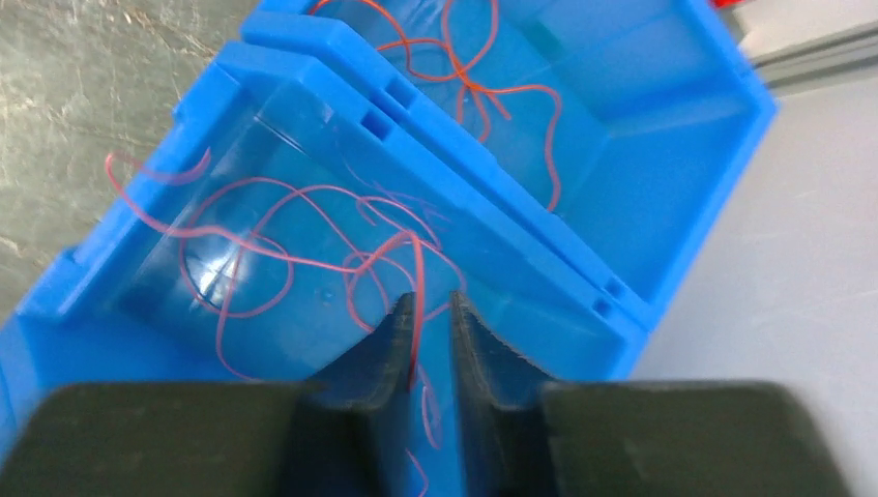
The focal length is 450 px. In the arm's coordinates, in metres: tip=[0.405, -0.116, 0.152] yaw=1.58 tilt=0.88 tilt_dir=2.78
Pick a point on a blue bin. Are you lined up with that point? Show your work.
Blue bin: at (669, 106)
Where the gripper would land if lowered straight down: (344, 261)
Gap right in the image ≈ 0.197 m
Gap up in the image ≈ 0.096 m
Image right, in the arm's axes = (cos(yaw), sin(yaw)) = (cos(1.58), sin(1.58)) = (-0.009, 1.000)
Image up, in the arm's axes = (-sin(yaw), cos(yaw)) = (-1.000, -0.009)
Move = gap right × image right + gap up × image up = 0.197 × (-0.009, 1.000) + 0.096 × (-1.000, -0.009) = (-0.098, 0.196) m
Target = tip + move = (0.405, -0.116) + (-0.098, 0.196) = (0.307, 0.080) m
Distance to move = √((-0.098)² + 0.196²) = 0.219 m
Lined up (within 0.02 m)? 0.219 ≥ 0.02, so no
